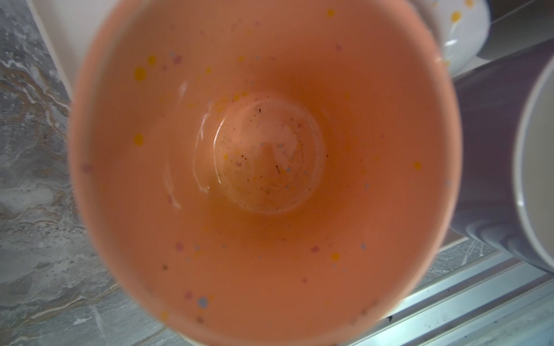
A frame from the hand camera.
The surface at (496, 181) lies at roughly 7 centimetres from the camera.
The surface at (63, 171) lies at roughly 13 centimetres from the camera.
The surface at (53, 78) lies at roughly 12 centimetres from the camera.
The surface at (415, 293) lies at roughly 17 centimetres from the camera.
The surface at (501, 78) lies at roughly 7 centimetres from the camera.
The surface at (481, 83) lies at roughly 8 centimetres from the camera.
